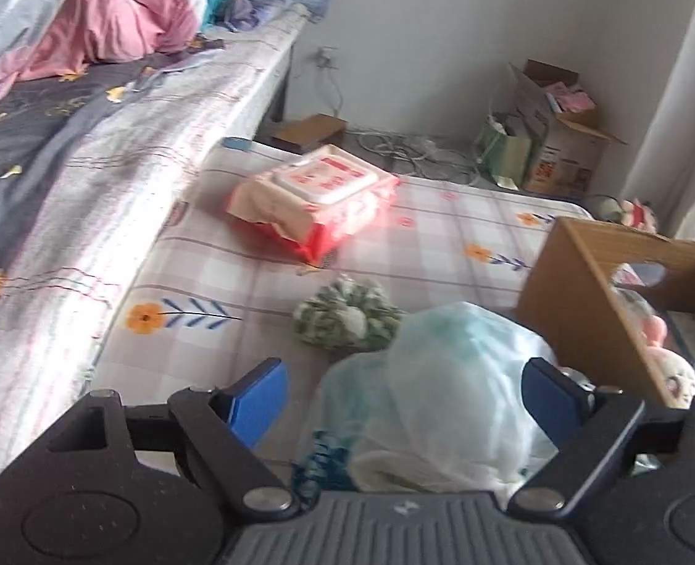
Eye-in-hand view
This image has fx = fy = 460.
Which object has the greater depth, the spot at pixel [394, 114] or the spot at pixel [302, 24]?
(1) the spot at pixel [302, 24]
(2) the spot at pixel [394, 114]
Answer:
2
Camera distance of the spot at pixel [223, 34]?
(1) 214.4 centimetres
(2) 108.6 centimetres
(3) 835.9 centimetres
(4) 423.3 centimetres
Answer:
2
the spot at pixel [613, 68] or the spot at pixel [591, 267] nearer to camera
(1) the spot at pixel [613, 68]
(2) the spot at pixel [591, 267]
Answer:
2
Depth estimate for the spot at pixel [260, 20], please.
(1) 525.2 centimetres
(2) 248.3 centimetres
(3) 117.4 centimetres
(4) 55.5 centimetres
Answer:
3
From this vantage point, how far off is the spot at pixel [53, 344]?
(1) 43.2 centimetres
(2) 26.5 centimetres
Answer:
2
